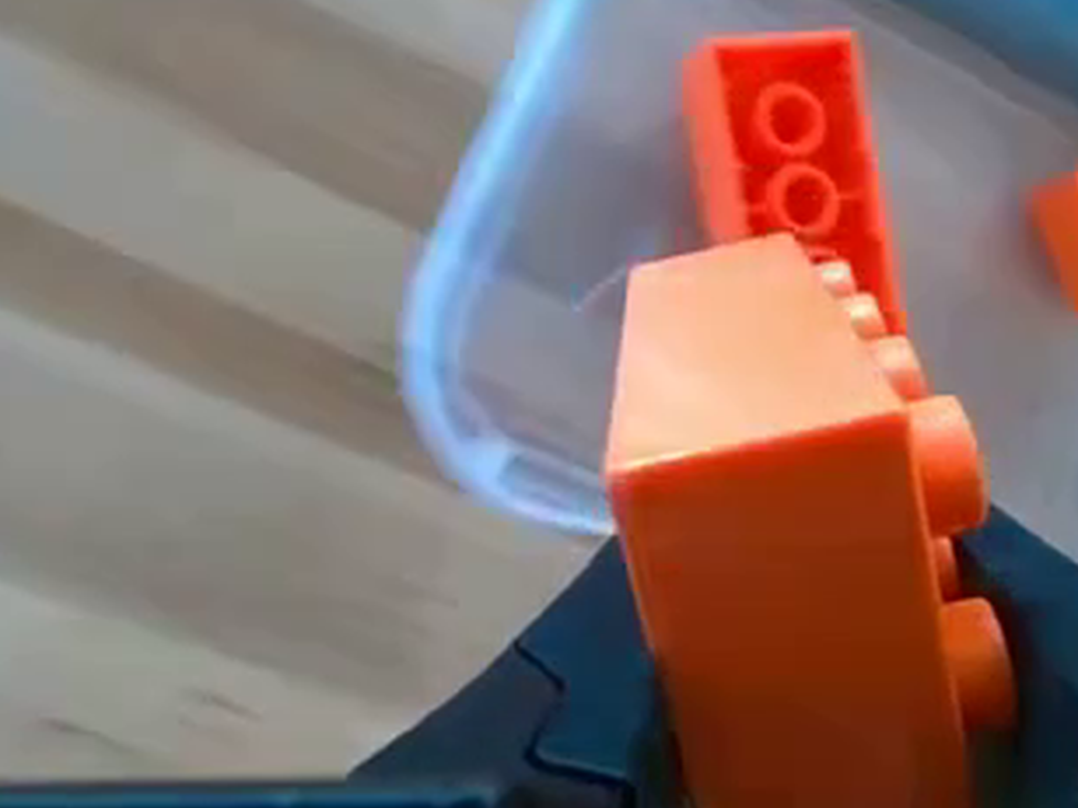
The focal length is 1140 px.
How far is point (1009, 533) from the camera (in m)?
0.098
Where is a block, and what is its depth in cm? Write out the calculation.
Position in the image: (771, 85)
Endpoints: (702, 202), (875, 173)
Size in pixels = sqrt((875 - 702)**2 + (202 - 173)**2) = 175 px
Real size ~ 3.5 cm
Distance = focal length * real size / size in pixels = 1140 * 3.5 / 175 = 22.8 cm
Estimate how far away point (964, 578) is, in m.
0.090
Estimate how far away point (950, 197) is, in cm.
26.1
